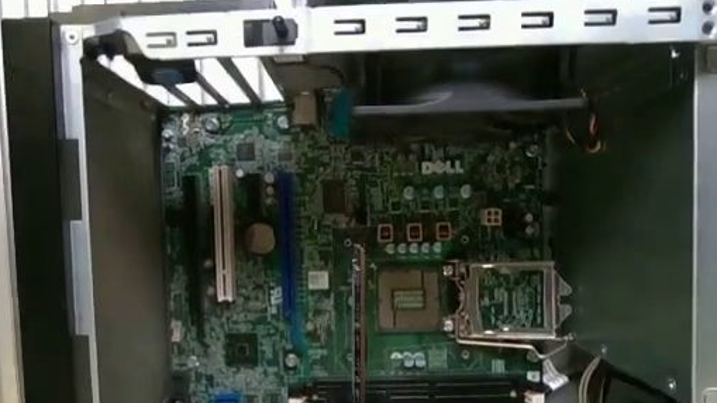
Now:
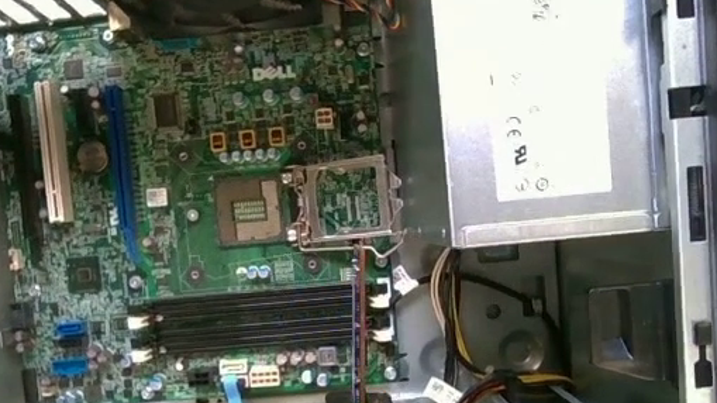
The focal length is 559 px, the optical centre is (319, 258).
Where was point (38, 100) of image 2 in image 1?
[214, 183]
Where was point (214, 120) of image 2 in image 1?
[381, 210]
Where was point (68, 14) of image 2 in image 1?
[248, 100]
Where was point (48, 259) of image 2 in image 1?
[207, 333]
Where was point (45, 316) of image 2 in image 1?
[201, 386]
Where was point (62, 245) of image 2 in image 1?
[222, 321]
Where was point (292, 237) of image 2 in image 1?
[448, 327]
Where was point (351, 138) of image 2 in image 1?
[514, 236]
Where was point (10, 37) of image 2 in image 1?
[186, 116]
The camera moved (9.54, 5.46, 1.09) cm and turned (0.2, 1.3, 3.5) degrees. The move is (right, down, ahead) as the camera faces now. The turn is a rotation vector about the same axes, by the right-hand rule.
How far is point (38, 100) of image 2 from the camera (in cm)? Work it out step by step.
Match in image 1: (214, 183)
Lens distortion: small
Without the rotation = (214, 183) rotated by (-0.2, -1.3, -3.5) degrees = (197, 192)
Shift in x = 197 - 38 = 159 px
Pixels from centre = 197 - 319 = -122 px
Depth = (focal length · move right - pixels from centre · move ahead) / shift = (559 · 9.54 - (-122) · 1.09) / 159 = (5332.86 - (-132.98)) / 159 = 5465.84 / 159 = 34.4 cm
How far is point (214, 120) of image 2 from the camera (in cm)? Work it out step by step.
Match in image 1: (381, 210)
Lens distortion: small
Without the rotation = (381, 210) rotated by (-0.2, -1.3, -3.5) degrees = (365, 209)
Shift in x = 365 - 214 = 151 px
Pixels from centre = 365 - 319 = 46 px
Depth = (focal length · move right - pixels from centre · move ahead) / shift = (559 · 9.54 - 46 · 1.09) / 151 = (5332.86 - 50.14) / 151 = 5282.72 / 151 = 35.0 cm
